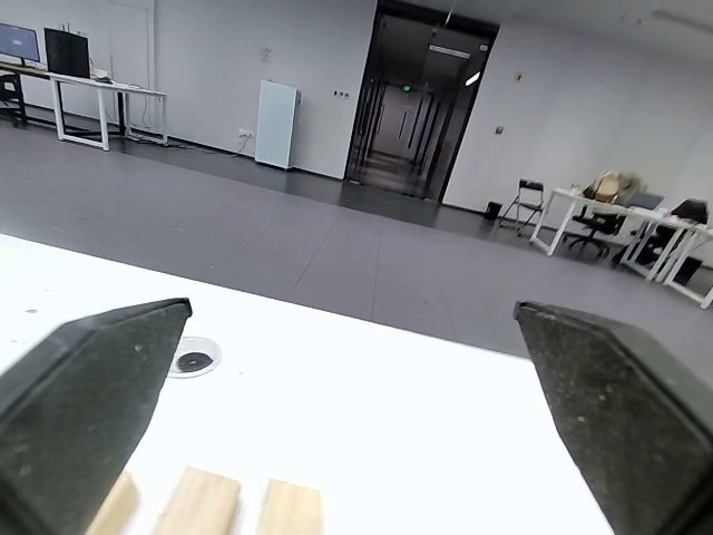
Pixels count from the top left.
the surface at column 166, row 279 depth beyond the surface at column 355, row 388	4in
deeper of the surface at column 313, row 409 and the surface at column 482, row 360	the surface at column 482, row 360
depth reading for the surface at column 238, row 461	9in
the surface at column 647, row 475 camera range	2in
